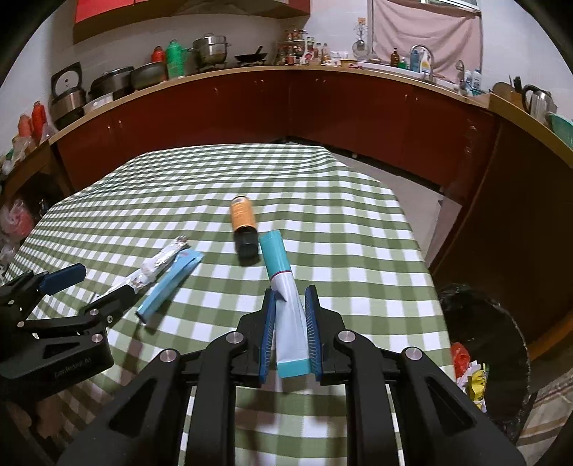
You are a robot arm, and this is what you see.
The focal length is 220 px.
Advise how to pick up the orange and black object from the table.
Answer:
Grip it gently around its middle
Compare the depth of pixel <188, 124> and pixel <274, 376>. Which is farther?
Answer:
Pixel <188, 124>
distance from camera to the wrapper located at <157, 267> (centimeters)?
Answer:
16.8 centimeters
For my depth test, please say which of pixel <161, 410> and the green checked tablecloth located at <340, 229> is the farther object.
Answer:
The green checked tablecloth located at <340, 229>
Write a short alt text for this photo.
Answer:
Robot gripper arms reach over a kitchen table where several slim objects lie on a cloth.
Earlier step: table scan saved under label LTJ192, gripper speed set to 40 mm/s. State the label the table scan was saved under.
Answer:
LTJ192
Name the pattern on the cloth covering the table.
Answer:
Green and white checks
